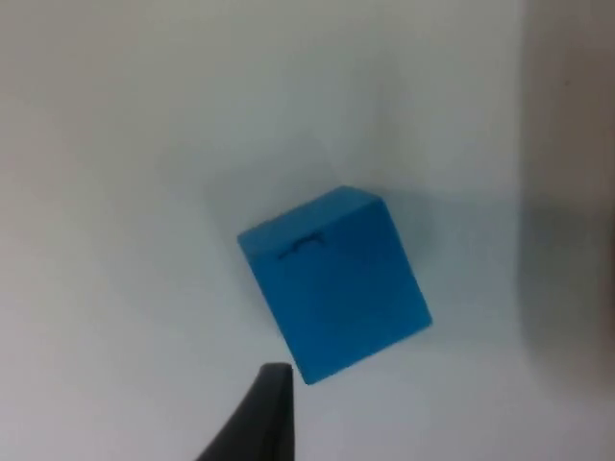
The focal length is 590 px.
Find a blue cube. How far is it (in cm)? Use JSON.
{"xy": [330, 264], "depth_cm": 19.8}
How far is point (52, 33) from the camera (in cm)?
21.4
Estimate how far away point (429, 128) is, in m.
0.246
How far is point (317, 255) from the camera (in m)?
0.197
